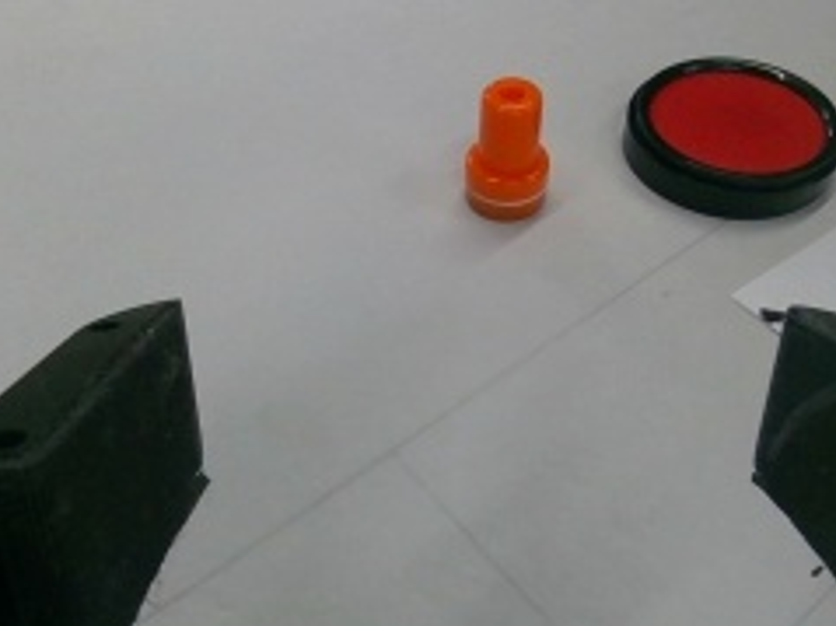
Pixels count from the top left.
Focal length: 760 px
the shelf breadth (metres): Not visible
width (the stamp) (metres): 0.022
